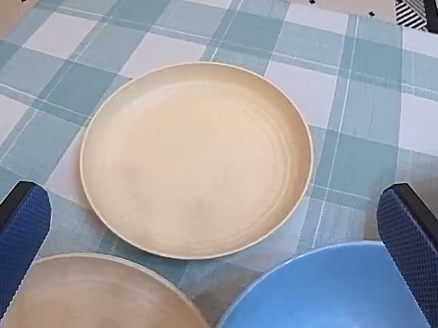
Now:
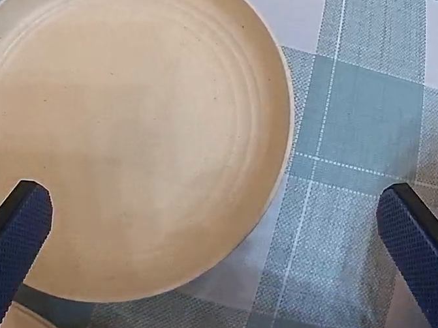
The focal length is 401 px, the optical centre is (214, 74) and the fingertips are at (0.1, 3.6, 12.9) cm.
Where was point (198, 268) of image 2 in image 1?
[244, 244]
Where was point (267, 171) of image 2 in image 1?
[293, 194]
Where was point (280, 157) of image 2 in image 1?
[302, 186]
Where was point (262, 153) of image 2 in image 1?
[292, 184]
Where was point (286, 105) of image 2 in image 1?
[308, 157]
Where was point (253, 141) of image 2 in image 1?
[286, 177]
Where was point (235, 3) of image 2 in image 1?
[278, 96]
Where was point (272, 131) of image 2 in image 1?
[299, 171]
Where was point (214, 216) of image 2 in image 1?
[262, 217]
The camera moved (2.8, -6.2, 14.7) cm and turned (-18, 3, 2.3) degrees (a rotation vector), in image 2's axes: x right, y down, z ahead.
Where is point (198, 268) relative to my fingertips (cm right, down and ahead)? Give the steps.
Match in image 1: (244, 244)
Lens distortion: large, but it mostly cancels out here
Corrected for the turn = (244, 244) rotated by (18, -3, -2.3) degrees = (225, 108)
Parallax in y = 108 - 268 = -160 px
Pixels from centre = 108 - 74 = 34 px
Depth = (focal length * move down - pixels from centre * move ahead) / parallax = (401 * (-6.2) - 34 * 14.7) / (-160) = (-2486.2 - 499.8) / (-160) = -2986 / (-160) = 18.7 cm
Right of the camera ~ -0.9 cm
Down from the camera ~ 9.9 cm
Offset = (right, down, depth) - fingertips = (-0.9, 9.9, 18.7) - (0.1, 3.6, 12.9) = (-1.0, 6.3, 5.8) cm
Between the fingers? no
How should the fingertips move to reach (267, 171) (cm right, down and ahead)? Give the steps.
Match in image 1: (293, 194)
Lens distortion: small
Corrected for the turn = (293, 194) rotated by (18, -3, -2.3) degrees = (271, 62)
Parallax in y = 62 - 171 = -109 px
Pixels from centre = 62 - 74 = -12 px
Depth = (focal length * move down - pixels from centre * move ahead) / parallax = (401 * (-6.2) - (-12) * 14.7) / (-109) = (-2486.2 - (-176.4)) / (-109) = -2309.8 / (-109) = 21.2 cm
Right of the camera ~ 2.8 cm
Down from the camera ~ 5.3 cm
Offset = (right, down, depth) - fingertips = (2.8, 5.3, 21.2) - (0.1, 3.6, 12.9) = (2.7, 1.7, 8.3) cm
Between the fingers? no
